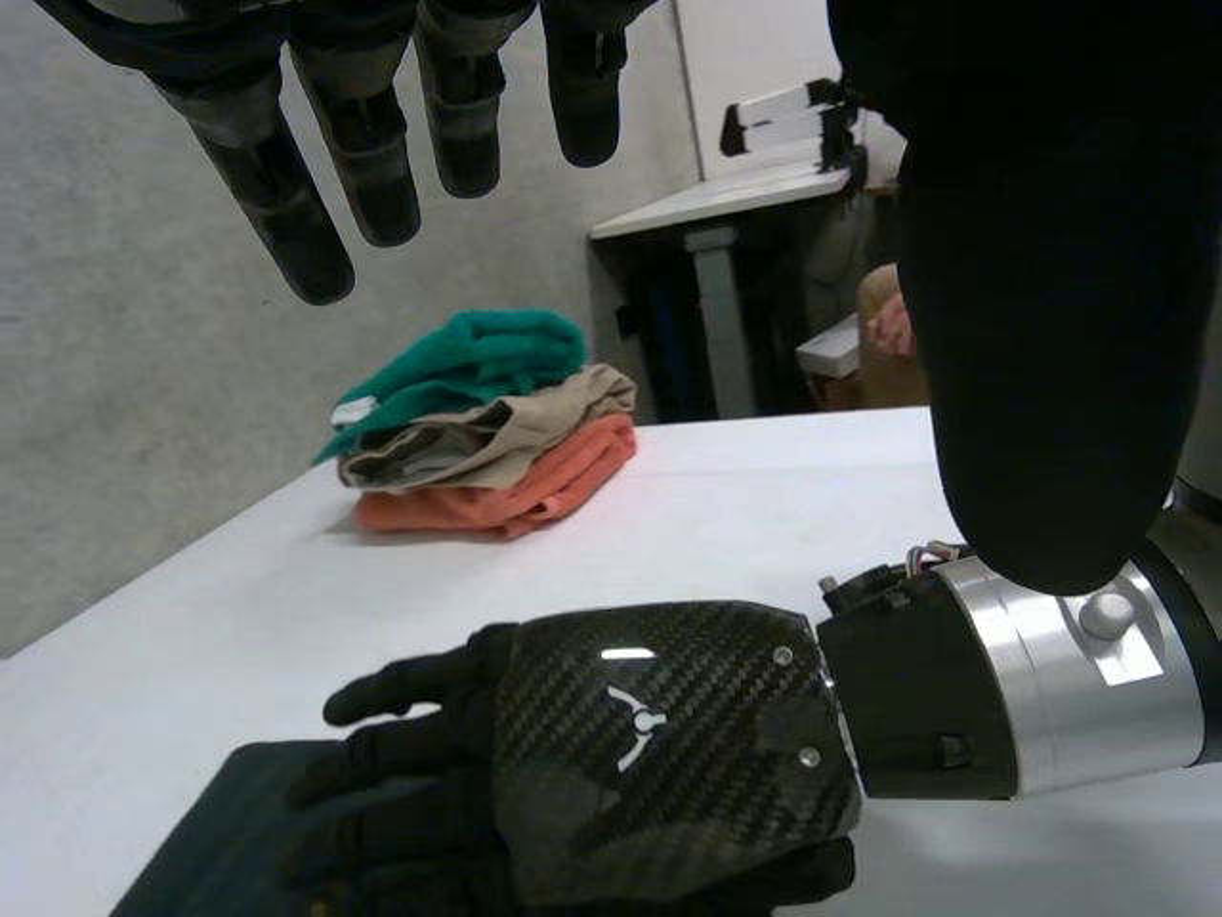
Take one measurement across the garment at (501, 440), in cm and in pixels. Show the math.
Real size ≈ 27.5 cm
Edge pixels: (349, 486), (635, 400)
Size in pixels = √((635 − 349)² + (486 − 400)²) = 299 px
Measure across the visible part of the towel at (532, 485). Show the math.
Real size ≈ 23.0 cm
Edge pixels: (396, 530), (634, 453)
Size in pixels = √((634 − 396)² + (530 − 453)²) = 250 px
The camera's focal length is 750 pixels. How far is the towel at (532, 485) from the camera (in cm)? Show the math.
Distance from the camera = focal length × real size ÷ size in pixels = 750 × 23.0 ÷ 250 = 69.0 cm
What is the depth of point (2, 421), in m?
0.64
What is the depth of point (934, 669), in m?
0.20
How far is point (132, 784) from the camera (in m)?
0.43
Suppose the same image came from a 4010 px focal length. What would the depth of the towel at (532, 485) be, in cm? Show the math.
Distance from the camera = focal length × real size ÷ size in pixels = 4010 × 23.0 ÷ 250 = 368.9 cm
